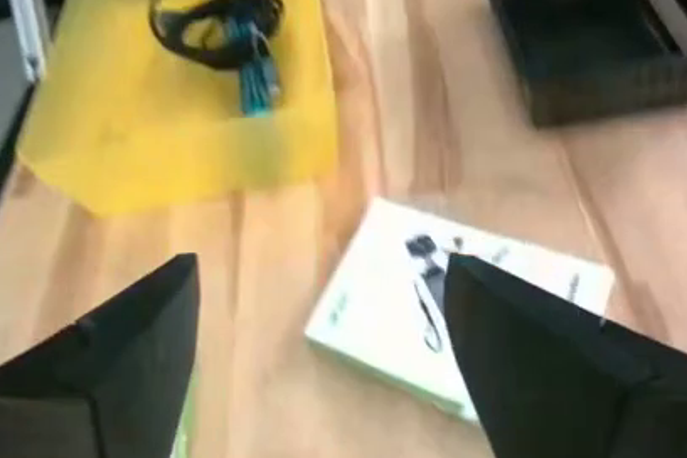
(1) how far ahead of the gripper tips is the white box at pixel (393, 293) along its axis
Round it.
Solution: ~13 cm
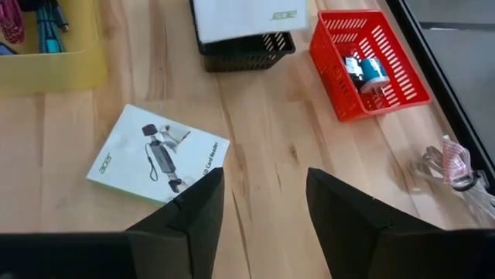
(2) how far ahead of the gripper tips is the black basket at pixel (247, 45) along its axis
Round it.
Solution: ~27 cm
